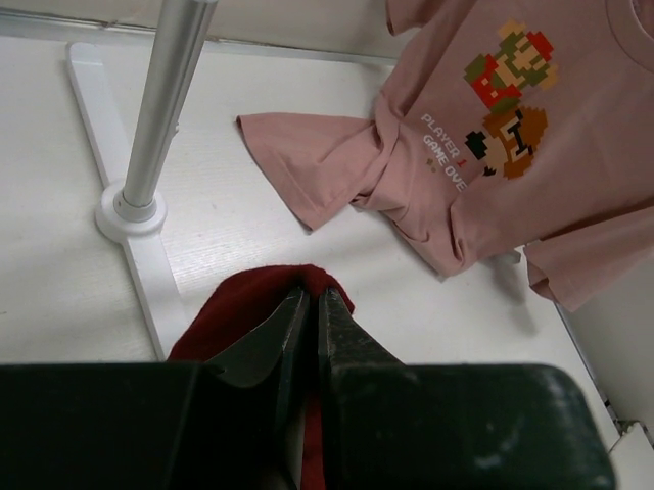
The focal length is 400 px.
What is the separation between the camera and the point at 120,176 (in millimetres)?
371

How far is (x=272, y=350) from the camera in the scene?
85 mm

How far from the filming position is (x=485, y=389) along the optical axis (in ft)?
0.11

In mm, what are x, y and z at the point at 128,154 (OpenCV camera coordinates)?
(-195, -93, 383)

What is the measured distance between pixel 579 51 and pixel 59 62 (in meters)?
0.56

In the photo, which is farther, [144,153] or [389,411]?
[144,153]

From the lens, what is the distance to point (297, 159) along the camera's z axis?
47.5 centimetres

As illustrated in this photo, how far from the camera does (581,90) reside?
1.485ft

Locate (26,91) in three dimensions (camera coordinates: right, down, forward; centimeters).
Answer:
(-28.9, -15.2, 37.6)

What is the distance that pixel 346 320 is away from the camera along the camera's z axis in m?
0.11

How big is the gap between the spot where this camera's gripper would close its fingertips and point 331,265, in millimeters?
326

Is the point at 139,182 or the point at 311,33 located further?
the point at 311,33

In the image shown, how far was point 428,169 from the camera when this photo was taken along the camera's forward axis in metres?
0.59

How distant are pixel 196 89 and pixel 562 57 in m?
0.43

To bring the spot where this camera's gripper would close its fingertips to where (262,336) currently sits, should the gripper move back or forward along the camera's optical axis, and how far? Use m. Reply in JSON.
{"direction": "back", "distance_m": 0.055}

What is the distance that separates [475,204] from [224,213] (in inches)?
13.94

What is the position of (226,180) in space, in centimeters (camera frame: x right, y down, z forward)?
(-11.6, -7.9, 44.7)

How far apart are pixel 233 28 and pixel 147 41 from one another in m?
0.12

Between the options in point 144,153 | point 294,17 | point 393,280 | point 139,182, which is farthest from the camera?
point 294,17

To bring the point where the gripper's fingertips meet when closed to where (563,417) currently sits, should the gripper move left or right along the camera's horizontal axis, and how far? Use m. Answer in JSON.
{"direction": "right", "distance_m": 0.024}

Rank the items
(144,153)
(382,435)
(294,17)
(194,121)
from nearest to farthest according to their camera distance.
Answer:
(382,435)
(144,153)
(194,121)
(294,17)

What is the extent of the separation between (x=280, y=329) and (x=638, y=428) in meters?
0.79

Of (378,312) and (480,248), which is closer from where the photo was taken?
(378,312)

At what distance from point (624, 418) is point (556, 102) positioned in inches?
21.30

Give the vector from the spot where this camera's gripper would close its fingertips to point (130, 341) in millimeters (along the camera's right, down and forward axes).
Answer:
(-167, 62, 195)

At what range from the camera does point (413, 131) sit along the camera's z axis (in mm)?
602

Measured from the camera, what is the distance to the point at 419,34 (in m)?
0.56
